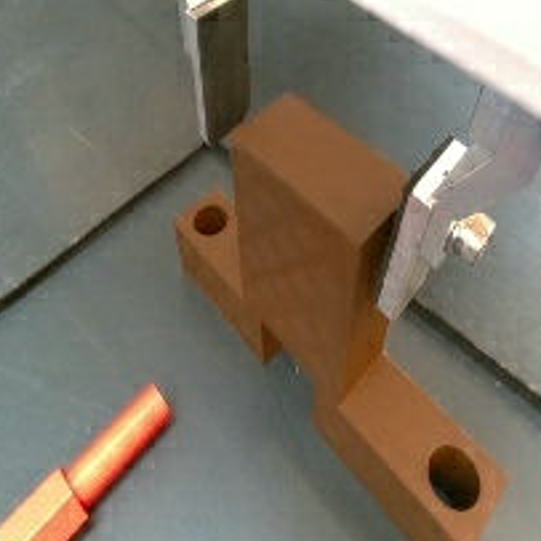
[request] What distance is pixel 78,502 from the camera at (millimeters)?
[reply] 167 millimeters.
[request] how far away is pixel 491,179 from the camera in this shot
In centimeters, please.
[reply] 9.8 centimeters.
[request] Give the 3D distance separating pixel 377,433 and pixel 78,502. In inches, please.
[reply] 4.8 inches.
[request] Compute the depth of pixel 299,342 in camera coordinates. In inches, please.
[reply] 6.8 inches.
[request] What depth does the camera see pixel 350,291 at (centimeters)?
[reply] 13.2 centimeters.
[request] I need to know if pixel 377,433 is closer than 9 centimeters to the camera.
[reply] No.
